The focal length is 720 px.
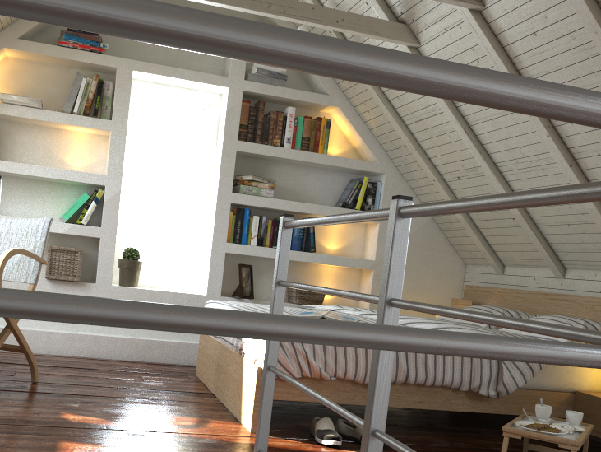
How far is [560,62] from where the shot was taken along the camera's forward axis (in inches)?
123

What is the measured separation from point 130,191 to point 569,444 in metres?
3.22

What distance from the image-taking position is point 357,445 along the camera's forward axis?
2829 millimetres

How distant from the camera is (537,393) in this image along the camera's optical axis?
3234 millimetres

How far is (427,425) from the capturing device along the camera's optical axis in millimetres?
3424

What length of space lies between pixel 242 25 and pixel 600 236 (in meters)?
3.59

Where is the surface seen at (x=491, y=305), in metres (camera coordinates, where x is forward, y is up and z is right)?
(4.28, -0.47, 1.12)

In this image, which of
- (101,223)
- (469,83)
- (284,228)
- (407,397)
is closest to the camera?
(469,83)

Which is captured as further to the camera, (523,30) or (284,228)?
(523,30)

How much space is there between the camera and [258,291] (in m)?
4.93

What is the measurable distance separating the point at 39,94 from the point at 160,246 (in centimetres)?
122

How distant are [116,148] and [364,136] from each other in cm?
164

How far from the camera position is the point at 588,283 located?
155 inches

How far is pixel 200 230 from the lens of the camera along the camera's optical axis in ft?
15.8

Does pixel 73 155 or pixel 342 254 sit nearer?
pixel 73 155

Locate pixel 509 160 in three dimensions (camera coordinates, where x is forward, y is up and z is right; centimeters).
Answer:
(389, 33, 108)

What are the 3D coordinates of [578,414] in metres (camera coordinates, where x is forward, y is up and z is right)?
(2.84, -0.74, 1.10)

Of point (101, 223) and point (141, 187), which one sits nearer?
point (101, 223)

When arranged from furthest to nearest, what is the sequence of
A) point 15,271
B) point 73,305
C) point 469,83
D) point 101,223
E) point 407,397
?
point 101,223 → point 15,271 → point 407,397 → point 469,83 → point 73,305

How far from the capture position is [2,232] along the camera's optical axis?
345 cm

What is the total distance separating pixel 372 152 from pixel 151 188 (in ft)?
4.95

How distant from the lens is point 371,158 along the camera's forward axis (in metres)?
5.05

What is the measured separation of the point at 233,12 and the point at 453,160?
1.77m
